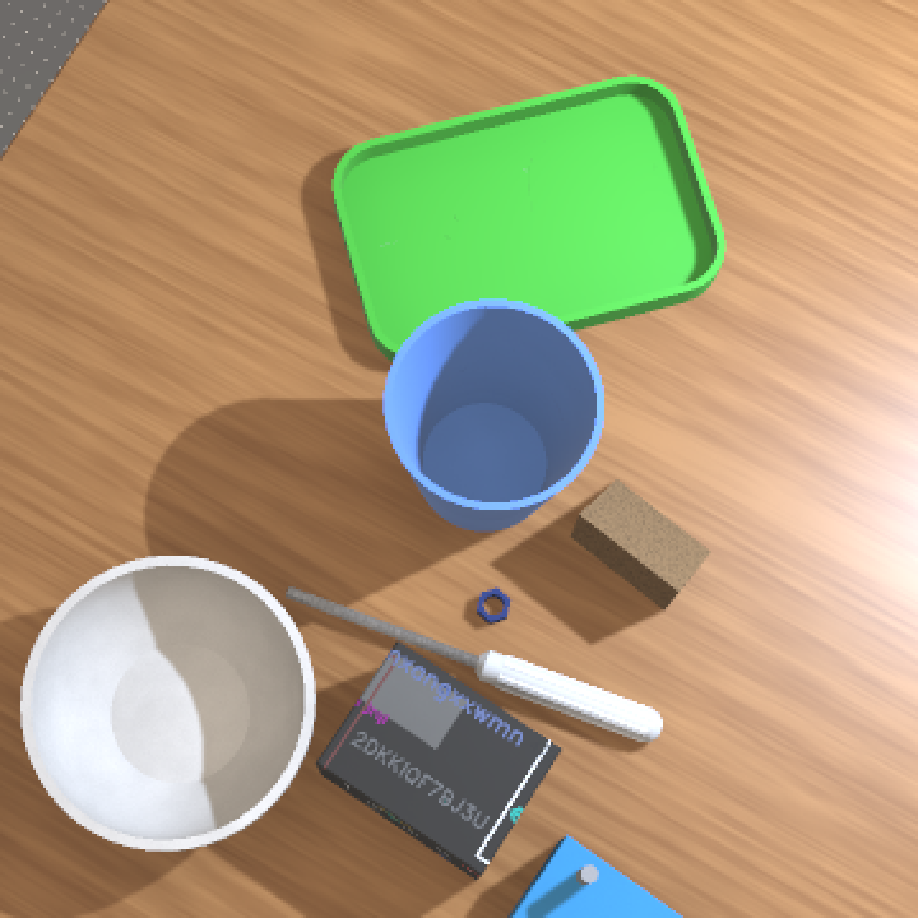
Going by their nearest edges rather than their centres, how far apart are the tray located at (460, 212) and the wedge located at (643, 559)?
6.9cm
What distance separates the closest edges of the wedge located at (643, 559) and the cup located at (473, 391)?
1.3cm
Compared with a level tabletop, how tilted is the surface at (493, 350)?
82°
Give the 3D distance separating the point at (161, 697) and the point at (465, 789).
13.8cm
